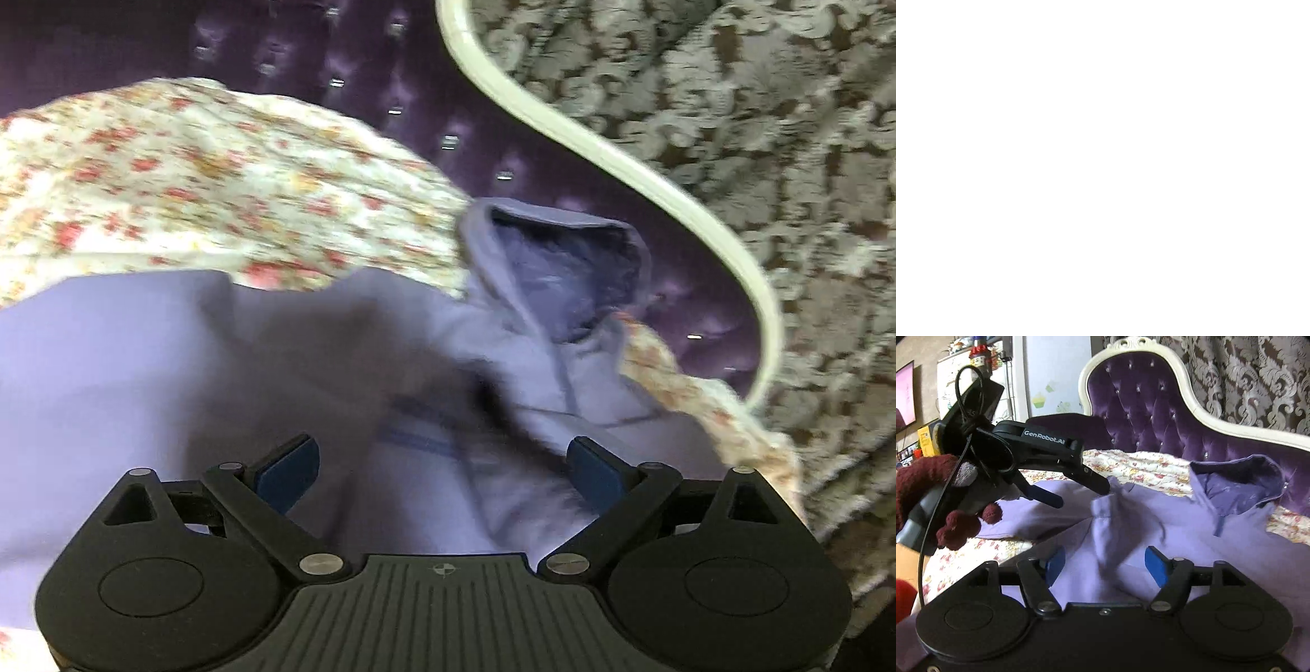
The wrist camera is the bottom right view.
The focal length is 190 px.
the patterned curtain located at (1245, 374) rearward offset from the lavender hoodie located at (1180, 521): 8.3 cm
more distant of the spot at pixel (1137, 429) / the spot at pixel (1246, 400): The spot at pixel (1137, 429)
camera depth of the spot at pixel (1191, 542): 23.3 cm
the spot at pixel (1106, 633) vs the spot at pixel (1126, 344) closest: The spot at pixel (1106, 633)
measured distance the patterned curtain located at (1245, 374) to the lavender hoodie located at (1180, 521): 51.4 cm
the spot at pixel (1156, 372) distance from lens: 61.2 cm
range to the spot at pixel (1157, 666): 3.3 cm
